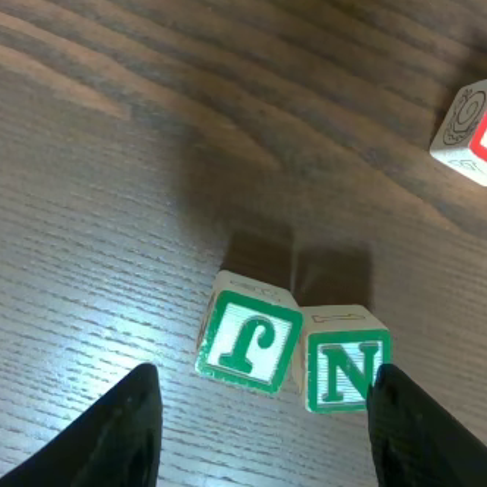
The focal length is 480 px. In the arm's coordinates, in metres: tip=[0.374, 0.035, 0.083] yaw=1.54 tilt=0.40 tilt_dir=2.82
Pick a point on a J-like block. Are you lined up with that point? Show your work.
J-like block: pixel (248, 341)
Going straight down, the gripper lands at: (235, 313)
Gap right in the picture ≈ 0.005 m
Gap up in the picture ≈ -0.010 m
Picture right, in the arm's axes = (cos(yaw), sin(yaw)) = (cos(1.54), sin(1.54)) = (0.031, 1.000)
Picture up, in the arm's axes = (-sin(yaw), cos(yaw)) = (-1.000, 0.031)
Move = gap right × picture right + gap up × picture up = 0.005 × (0.031, 1.000) + (-0.010) × (-1.000, 0.031) = (0.010, 0.005) m
New position = tip + move = (0.374, 0.035) + (0.010, 0.005) = (0.384, 0.040) m
Length of the move = √(0.010² + 0.005²) = 0.011 m
Lined up (within 0.02 m)? 0.011 < 0.02, so yes
